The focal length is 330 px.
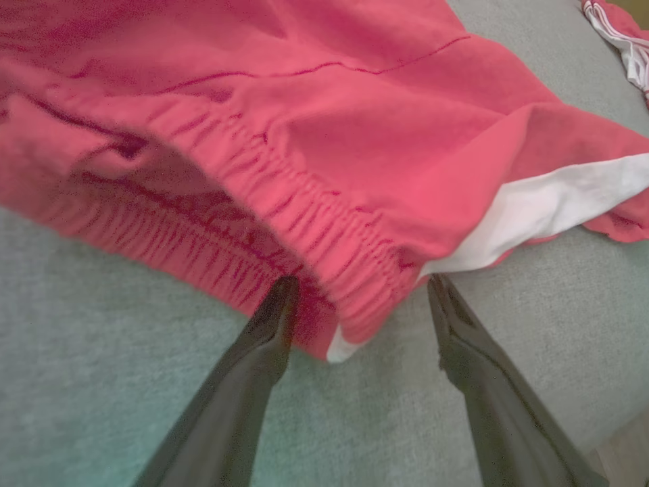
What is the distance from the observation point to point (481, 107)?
0.165 metres

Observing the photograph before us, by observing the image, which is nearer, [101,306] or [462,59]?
[101,306]

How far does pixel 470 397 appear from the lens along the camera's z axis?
0.072 meters

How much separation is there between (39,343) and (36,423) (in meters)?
0.018

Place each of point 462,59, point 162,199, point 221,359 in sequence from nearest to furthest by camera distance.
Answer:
point 221,359 < point 162,199 < point 462,59

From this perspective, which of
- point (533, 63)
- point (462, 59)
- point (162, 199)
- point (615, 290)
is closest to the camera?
point (162, 199)

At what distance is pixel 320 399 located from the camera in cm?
10.5

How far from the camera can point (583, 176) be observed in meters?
0.159

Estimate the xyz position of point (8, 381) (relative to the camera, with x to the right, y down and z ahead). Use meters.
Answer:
(-0.074, 0.032, 0.080)

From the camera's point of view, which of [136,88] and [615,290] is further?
[615,290]

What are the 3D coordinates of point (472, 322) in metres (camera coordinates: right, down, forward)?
(0.038, 0.020, 0.080)

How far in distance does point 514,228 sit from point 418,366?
74 mm

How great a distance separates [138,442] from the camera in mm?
86

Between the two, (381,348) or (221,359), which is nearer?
(221,359)

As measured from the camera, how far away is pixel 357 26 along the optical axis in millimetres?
142

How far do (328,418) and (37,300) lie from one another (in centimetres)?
8.6

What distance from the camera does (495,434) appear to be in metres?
0.059

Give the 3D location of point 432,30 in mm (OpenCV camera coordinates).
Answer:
(51, -100, 153)

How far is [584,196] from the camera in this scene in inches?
6.30

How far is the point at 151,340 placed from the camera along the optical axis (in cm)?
9.3

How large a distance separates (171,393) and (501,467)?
8.2cm

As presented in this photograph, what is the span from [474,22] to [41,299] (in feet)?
0.850

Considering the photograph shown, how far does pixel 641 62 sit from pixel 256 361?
444 millimetres
